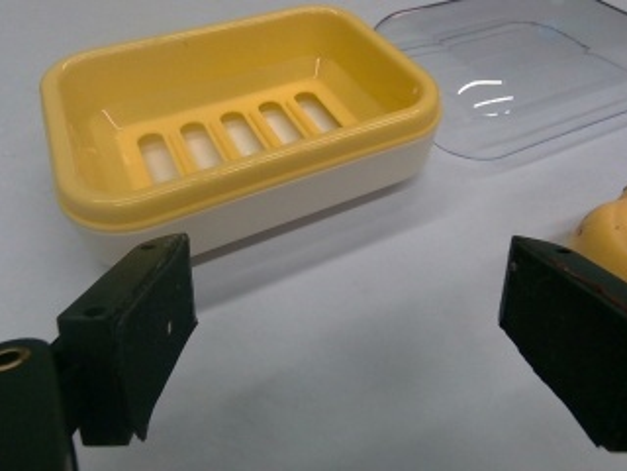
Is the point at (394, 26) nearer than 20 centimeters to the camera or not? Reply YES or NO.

NO.

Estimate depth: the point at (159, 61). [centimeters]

Around 16.8 centimeters.

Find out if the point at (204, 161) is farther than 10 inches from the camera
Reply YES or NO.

NO.

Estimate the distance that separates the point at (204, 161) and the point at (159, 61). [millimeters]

About 45 millimeters, straight-line.

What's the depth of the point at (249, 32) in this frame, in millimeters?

About 178 millimeters.

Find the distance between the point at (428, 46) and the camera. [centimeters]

Looks like 23.9 centimeters.

